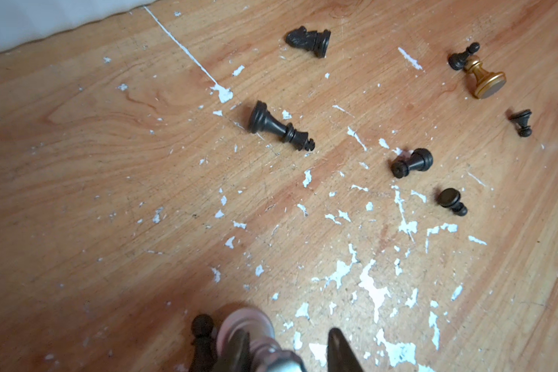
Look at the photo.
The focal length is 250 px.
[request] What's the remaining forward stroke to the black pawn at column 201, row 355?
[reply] 1.6 cm
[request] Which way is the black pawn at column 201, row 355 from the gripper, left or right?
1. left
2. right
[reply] 1
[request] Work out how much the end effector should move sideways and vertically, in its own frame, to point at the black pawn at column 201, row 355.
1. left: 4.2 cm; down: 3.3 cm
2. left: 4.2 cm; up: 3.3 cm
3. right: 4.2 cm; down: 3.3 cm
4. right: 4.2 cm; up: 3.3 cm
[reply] 1
